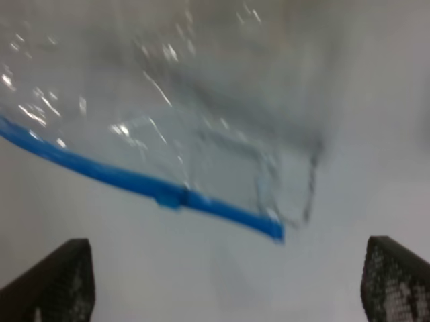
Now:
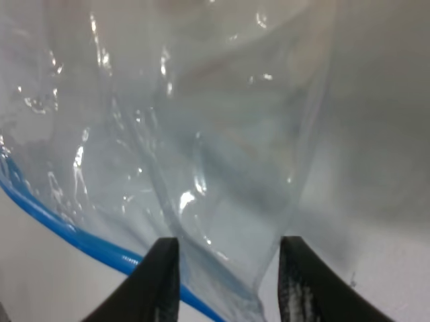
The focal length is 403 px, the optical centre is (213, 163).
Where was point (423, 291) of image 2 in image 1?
[371, 132]
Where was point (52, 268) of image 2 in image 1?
[40, 207]
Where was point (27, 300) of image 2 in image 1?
[12, 246]
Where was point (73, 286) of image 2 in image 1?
[65, 217]
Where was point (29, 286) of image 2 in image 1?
[13, 231]
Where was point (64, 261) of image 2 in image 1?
[54, 197]
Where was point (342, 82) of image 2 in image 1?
out of view
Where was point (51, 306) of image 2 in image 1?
[40, 243]
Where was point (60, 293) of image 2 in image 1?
[50, 228]
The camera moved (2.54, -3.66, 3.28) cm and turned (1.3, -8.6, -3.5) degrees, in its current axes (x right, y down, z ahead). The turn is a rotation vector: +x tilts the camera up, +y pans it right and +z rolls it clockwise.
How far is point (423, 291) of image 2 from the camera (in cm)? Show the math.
In image 1: (371, 132)
Lens distortion: small
Without the rotation = (371, 132) rotated by (-1.3, 8.6, 3.5) degrees = (447, 152)
Shift in y = 152 - 291 = -139 px
Pixels from centre = 152 - 163 = -11 px
Depth = (focal length * move down - pixels from centre * move ahead) / shift = (403 * (-3.66) - (-11) * 3.28) / (-139) = (-1474.98 - (-36.08)) / (-139) = -1438.9 / (-139) = 10.4 cm
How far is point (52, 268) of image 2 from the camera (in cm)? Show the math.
In image 1: (40, 207)
Lens distortion: small
Without the rotation = (40, 207) rotated by (-1.3, 8.6, 3.5) degrees = (105, 205)
Shift in y = 205 - 268 = -63 px
Pixels from centre = 205 - 163 = 42 px
Depth = (focal length * move down - pixels from centre * move ahead) / shift = (403 * (-3.66) - 42 * 3.28) / (-63) = (-1474.98 - 137.76) / (-63) = -1612.74 / (-63) = 25.6 cm
